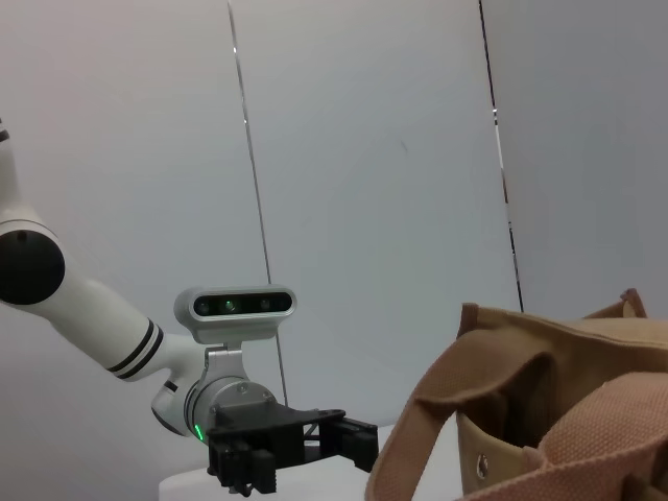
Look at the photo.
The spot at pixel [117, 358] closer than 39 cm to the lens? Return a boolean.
False
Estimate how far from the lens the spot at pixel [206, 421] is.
50.8 cm.
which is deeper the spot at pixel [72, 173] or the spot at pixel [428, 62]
The spot at pixel [428, 62].
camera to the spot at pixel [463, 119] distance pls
101.6 cm.
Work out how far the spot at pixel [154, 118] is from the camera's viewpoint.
87.7 cm.
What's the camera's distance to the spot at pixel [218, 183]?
90.1 cm.
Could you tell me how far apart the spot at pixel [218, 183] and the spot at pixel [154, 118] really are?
12.2 cm.
